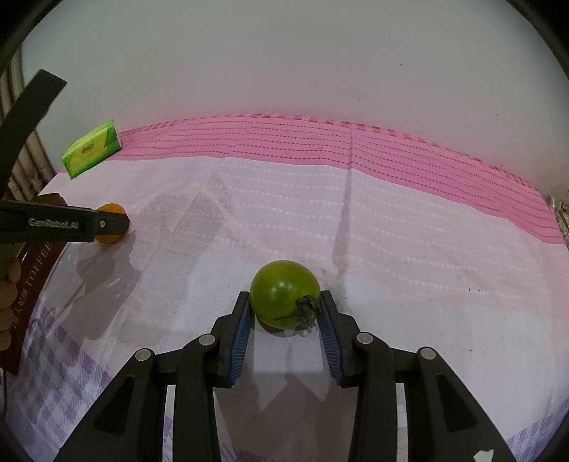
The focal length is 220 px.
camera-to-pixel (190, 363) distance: 62 mm
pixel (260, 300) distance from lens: 104 mm
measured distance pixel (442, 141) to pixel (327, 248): 323 mm
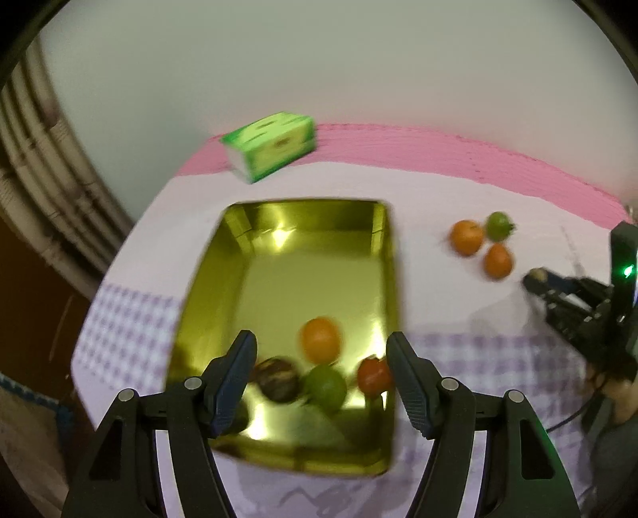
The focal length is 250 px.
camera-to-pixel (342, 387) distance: 161 mm
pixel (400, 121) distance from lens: 404 mm
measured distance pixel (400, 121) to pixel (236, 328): 461 mm
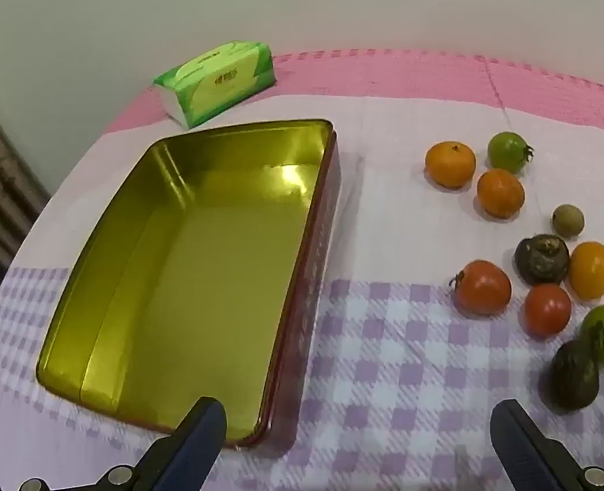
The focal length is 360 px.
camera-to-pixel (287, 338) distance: 161 mm
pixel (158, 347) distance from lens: 227 mm
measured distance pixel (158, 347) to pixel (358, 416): 144 mm
